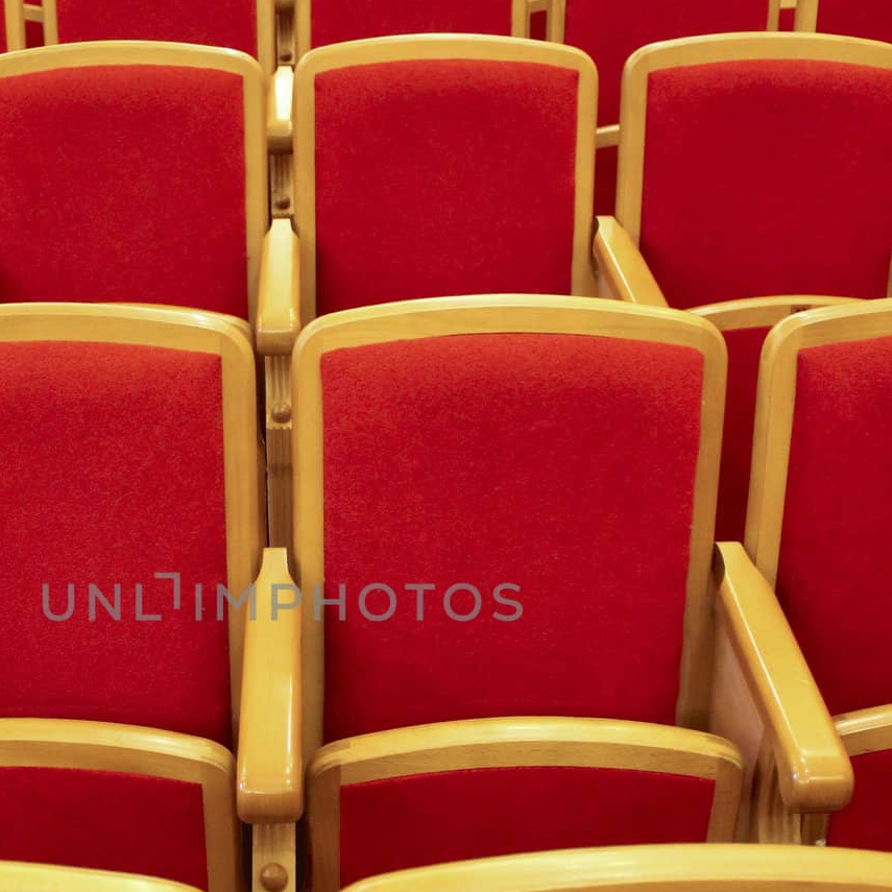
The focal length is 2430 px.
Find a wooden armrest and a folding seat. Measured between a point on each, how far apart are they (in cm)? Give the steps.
Wooden armrest: at (270, 699), depth ≈ 299.9 cm
Folding seat: at (654, 1), depth ≈ 473.0 cm
Offset in the image plane ≈ 148.5 cm
Depth offset = 473.0 - 299.9 = 173.1 cm
Distance = √(offset in the image plane² + depth offset²) = √(148.5² + 173.1²) = 228.1 cm
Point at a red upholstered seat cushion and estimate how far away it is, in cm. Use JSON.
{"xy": [508, 519], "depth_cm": 315.3}
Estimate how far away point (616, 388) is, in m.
3.12
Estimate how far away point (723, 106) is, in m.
3.96
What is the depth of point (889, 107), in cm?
394.1
